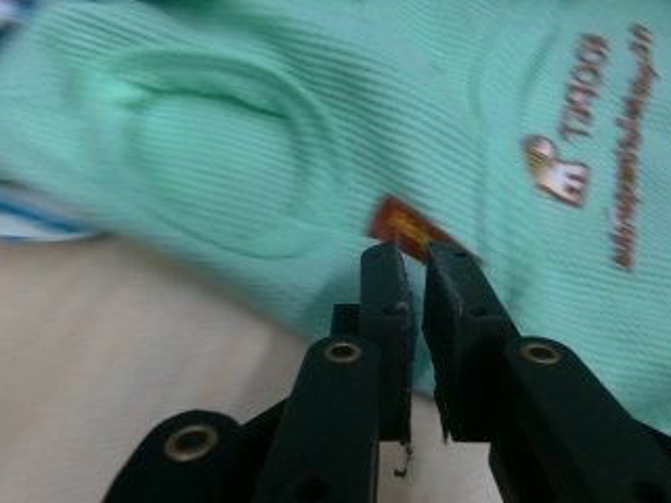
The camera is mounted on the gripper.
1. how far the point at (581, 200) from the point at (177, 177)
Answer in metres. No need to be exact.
Approximately 0.10 m
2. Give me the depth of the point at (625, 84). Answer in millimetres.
Approximately 143 mm
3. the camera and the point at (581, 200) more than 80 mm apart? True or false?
True
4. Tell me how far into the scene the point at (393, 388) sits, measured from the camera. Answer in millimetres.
Approximately 75 mm
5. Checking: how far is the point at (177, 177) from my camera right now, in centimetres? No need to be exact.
Approximately 11 cm
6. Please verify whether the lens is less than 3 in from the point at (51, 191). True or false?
False
